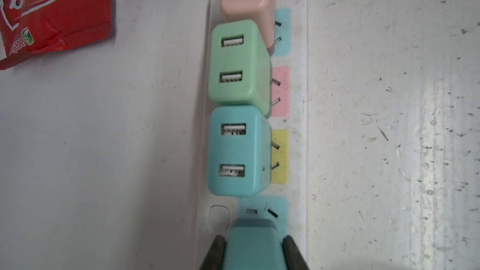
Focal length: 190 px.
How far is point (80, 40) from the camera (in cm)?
22.3
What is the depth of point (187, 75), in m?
0.19
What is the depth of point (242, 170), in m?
0.09
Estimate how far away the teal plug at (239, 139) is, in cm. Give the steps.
Real span ~ 4.0 cm
Endpoints: (238, 196), (240, 106)
Span in pixels = sqrt((240 - 238)**2 + (196 - 106)**2) = 90 px
Depth = focal length * real span / span in pixels = 190 * 4.0 / 90 = 8.4 cm
